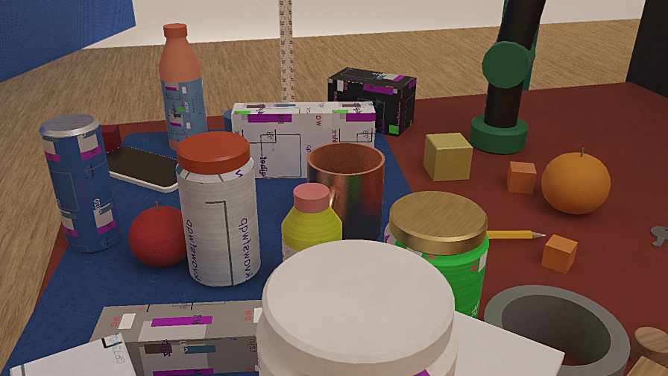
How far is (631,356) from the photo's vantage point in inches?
18.17

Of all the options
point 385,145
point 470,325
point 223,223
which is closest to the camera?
point 470,325

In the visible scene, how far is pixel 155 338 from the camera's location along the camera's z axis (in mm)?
427

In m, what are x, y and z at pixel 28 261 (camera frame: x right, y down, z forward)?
(-1.097, 0.264, 2.076)

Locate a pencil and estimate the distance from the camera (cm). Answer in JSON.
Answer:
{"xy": [512, 235], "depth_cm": 60.8}

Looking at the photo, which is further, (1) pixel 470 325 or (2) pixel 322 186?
(2) pixel 322 186

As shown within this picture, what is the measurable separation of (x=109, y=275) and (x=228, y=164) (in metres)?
0.181

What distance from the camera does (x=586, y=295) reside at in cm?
53.3

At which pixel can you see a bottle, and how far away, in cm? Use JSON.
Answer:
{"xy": [181, 86], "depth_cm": 76.6}

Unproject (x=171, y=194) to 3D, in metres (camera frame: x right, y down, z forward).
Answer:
(-0.197, 0.008, 0.700)

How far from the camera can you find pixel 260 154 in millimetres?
720

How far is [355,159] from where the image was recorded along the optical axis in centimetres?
63.2

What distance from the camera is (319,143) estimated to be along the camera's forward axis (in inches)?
28.23

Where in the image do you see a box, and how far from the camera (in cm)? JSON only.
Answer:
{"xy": [383, 95], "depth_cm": 84.3}

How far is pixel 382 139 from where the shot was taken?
853mm

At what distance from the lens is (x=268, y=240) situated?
2.005 feet

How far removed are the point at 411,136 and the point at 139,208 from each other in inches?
16.00

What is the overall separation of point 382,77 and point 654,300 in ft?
1.608

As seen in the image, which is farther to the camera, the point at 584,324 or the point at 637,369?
the point at 584,324

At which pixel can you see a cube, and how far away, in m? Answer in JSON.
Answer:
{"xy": [559, 254], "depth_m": 0.557}

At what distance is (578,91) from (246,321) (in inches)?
33.25
